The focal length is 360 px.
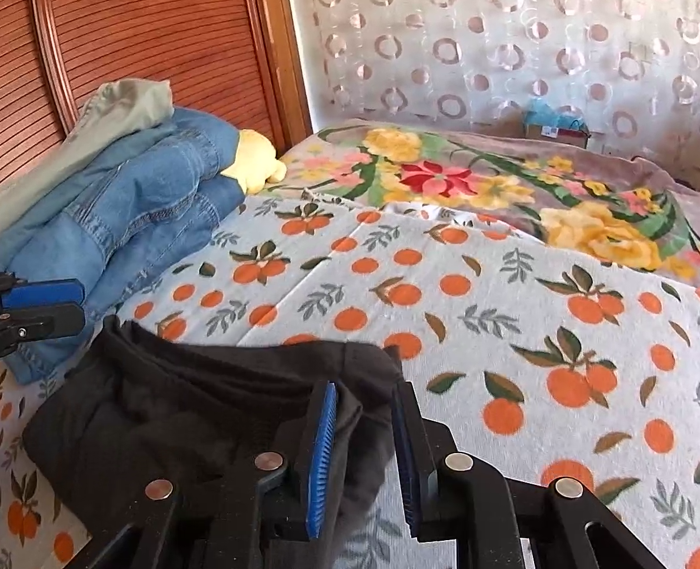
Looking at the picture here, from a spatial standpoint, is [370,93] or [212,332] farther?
[370,93]

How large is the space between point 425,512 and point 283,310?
189mm

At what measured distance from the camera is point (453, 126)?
1762 millimetres

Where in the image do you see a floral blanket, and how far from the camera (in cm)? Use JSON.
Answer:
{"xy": [513, 183], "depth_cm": 85.2}

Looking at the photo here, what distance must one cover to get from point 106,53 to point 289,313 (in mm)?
858

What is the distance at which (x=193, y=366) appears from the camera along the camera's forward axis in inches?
7.50

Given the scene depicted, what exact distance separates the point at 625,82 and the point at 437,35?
3.120 feet

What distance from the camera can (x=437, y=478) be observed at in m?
0.069

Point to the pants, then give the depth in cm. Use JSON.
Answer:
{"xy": [189, 406], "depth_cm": 16.4}

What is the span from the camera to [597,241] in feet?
2.118

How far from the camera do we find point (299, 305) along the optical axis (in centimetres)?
24.1

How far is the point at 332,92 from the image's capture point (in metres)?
1.959

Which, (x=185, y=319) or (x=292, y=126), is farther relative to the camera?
(x=292, y=126)

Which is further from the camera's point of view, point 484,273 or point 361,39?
point 361,39

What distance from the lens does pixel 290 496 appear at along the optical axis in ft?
0.220

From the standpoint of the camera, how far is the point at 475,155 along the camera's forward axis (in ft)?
3.298

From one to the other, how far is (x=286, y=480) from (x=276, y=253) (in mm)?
235

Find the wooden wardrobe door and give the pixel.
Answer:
(130, 6)

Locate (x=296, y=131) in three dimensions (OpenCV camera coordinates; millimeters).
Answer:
(-208, -585, 1302)

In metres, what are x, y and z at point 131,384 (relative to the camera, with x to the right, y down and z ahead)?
(-0.130, 0.057, 0.182)
